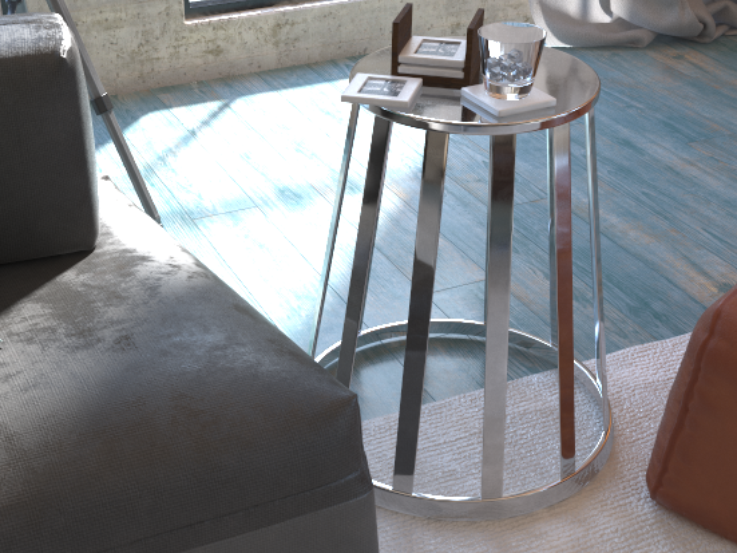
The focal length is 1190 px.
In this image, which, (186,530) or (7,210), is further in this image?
(7,210)

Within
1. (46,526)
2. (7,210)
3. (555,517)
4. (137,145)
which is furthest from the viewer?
(137,145)

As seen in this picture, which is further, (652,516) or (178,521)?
(652,516)

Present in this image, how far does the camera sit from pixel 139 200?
102 inches

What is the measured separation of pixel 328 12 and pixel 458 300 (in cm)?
145

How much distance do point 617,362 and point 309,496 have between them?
2.98 ft

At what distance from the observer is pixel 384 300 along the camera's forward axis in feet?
7.86

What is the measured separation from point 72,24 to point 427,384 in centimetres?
107

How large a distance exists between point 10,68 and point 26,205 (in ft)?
0.63

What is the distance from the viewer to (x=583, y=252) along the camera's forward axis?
2.58m

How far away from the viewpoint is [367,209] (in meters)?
1.72

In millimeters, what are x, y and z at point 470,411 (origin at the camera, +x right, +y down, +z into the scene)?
(176, 235, 2057)

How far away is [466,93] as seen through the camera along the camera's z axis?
5.47 ft

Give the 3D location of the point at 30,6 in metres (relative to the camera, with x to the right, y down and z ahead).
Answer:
(-0.90, -0.71, 3.16)

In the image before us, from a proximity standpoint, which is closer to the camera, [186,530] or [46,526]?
[46,526]

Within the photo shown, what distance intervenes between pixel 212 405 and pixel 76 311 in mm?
275

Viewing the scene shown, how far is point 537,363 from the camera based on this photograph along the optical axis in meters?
2.20

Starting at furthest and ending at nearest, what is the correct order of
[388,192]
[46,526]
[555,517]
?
[388,192] > [555,517] > [46,526]

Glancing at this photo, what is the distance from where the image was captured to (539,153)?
3039 millimetres

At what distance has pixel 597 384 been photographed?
208cm

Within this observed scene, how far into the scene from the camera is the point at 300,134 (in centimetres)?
313

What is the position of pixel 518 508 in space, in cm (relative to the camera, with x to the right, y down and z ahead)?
(23, 36, 182)

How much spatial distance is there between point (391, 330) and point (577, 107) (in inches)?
28.3
